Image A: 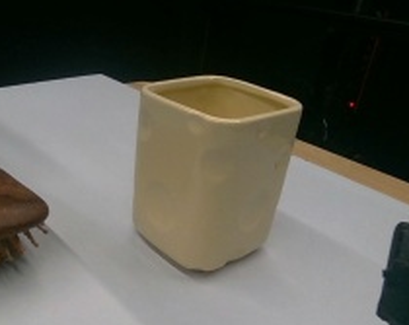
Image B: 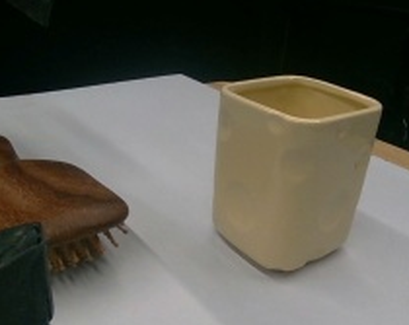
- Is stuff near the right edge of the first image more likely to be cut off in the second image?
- yes
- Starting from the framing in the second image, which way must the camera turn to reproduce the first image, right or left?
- right
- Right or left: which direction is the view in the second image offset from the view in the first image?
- left
